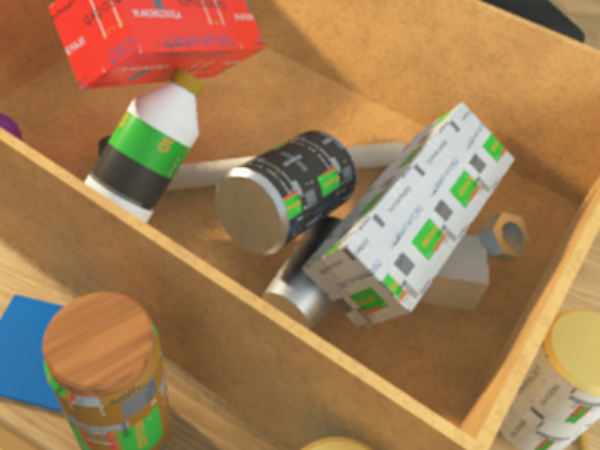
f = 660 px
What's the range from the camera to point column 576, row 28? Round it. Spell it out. eighty-nine centimetres
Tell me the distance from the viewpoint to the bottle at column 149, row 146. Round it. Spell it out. fifty-five centimetres
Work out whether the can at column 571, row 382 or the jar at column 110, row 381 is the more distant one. the can
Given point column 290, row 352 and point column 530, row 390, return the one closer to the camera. point column 290, row 352
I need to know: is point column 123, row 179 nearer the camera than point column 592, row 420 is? no
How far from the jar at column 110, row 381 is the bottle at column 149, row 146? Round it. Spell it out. twenty-three centimetres
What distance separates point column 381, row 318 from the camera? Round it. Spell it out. fifty-one centimetres
